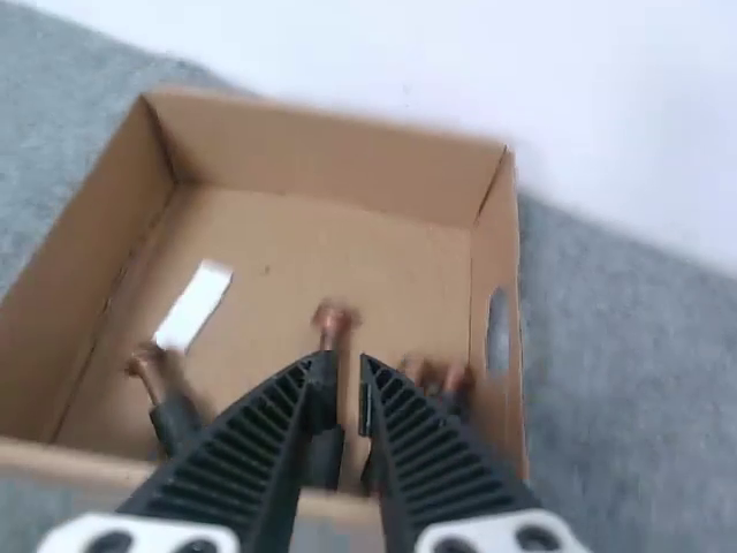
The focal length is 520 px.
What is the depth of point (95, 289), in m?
0.248
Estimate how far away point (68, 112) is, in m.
0.337
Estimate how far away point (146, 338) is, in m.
0.256
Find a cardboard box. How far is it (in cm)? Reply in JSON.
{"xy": [323, 144], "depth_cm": 27.9}
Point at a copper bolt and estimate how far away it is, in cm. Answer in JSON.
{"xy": [332, 317], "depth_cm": 25.6}
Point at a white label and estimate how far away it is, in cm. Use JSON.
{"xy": [194, 305], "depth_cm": 26.6}
